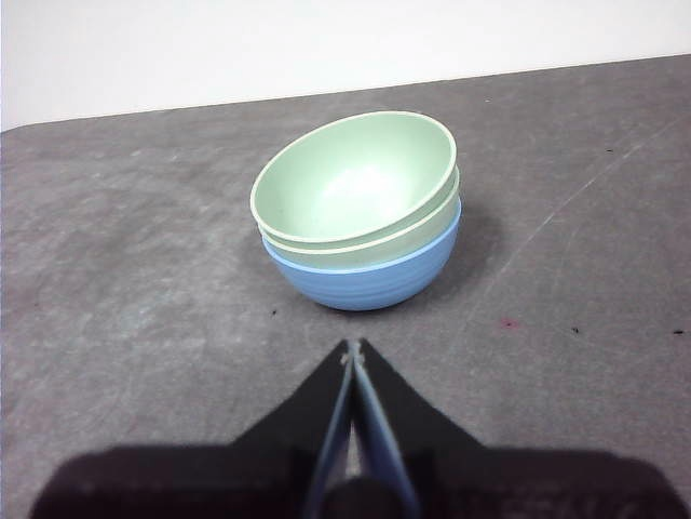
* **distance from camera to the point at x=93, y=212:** 0.546 metres
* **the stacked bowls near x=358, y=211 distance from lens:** 0.376 metres
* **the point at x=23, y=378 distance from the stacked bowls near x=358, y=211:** 0.261 metres
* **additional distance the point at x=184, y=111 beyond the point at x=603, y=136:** 0.358 metres
